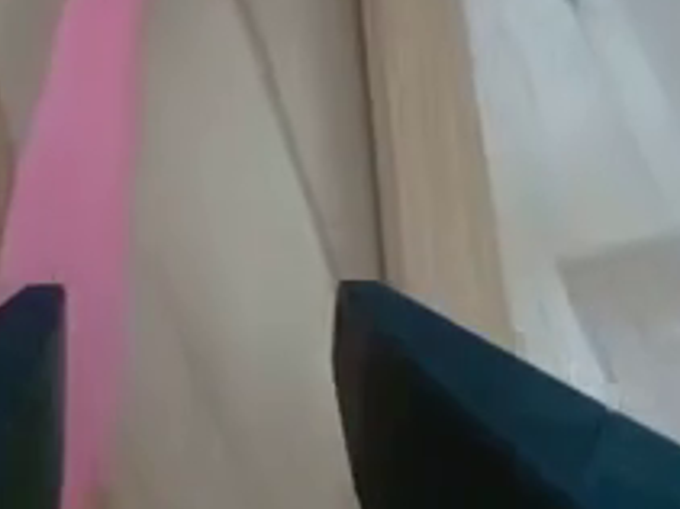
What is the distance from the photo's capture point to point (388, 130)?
172 mm

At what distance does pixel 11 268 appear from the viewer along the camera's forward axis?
13.0 cm

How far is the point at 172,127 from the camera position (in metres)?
0.150

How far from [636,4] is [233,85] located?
9.9 centimetres

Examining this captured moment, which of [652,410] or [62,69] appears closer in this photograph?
[62,69]

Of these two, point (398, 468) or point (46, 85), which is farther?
point (46, 85)

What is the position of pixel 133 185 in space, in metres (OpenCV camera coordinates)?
(-0.029, -0.010, 0.144)

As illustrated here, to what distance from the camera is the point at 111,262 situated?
13.8 cm

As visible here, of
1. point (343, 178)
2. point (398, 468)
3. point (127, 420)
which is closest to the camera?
point (398, 468)

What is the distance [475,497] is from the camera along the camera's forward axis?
80 millimetres

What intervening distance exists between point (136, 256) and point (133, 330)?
0.010 meters

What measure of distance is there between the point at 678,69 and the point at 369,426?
0.480 ft

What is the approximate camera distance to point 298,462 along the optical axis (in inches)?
5.67

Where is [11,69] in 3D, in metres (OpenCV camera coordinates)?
(-0.045, -0.026, 0.139)

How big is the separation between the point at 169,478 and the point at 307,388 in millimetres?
25

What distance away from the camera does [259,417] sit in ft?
0.469

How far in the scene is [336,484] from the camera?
0.146 metres

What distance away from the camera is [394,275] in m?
0.163

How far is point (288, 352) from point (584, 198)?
0.069 metres

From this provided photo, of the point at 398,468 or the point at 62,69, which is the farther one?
the point at 62,69

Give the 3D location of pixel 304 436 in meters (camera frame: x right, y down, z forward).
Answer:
(-0.005, 0.024, 0.146)

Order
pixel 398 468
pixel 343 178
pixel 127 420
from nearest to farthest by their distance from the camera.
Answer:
1. pixel 398 468
2. pixel 127 420
3. pixel 343 178

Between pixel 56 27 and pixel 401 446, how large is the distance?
85 mm
